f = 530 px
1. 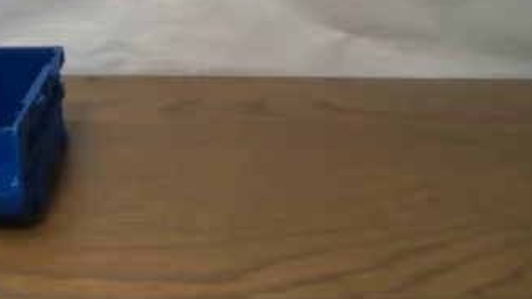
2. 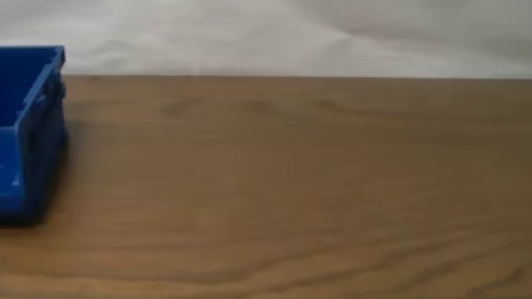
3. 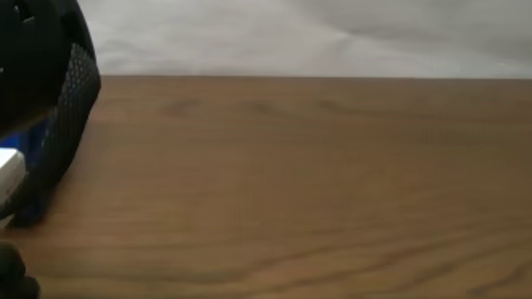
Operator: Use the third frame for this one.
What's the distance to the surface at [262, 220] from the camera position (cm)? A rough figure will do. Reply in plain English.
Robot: Its depth is about 39 cm.
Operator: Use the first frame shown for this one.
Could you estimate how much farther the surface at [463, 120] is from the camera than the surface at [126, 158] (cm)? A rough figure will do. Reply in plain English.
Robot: About 11 cm further away.
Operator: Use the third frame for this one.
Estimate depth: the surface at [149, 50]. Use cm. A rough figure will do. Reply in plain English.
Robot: Roughly 58 cm.
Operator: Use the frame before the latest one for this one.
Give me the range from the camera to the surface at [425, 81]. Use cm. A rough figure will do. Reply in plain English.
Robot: Somewhere near 64 cm.
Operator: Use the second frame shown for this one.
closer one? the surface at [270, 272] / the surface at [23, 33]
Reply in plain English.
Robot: Going with the surface at [270, 272].
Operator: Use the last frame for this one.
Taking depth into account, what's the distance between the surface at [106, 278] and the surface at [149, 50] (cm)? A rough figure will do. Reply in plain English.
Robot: Roughly 32 cm in a straight line.
